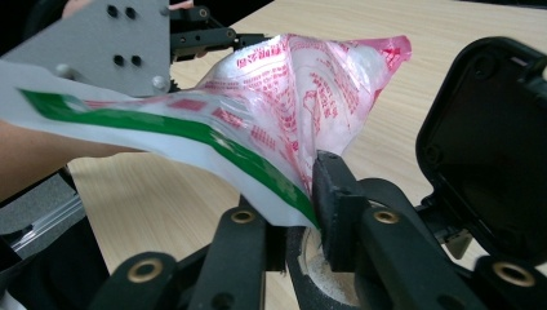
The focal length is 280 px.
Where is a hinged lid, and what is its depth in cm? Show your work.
Location: (481, 145)
Opposite edges: (481, 39), (481, 244)
Size in the image = 244 - 39 = 205 px
Actual size: about 8.6 cm
Distance = focal length * actual size / size in the image = 280 * 8.6 / 205 = 11.7 cm
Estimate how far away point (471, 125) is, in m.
0.121
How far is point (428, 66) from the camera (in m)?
0.350
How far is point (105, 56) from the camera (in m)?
0.117
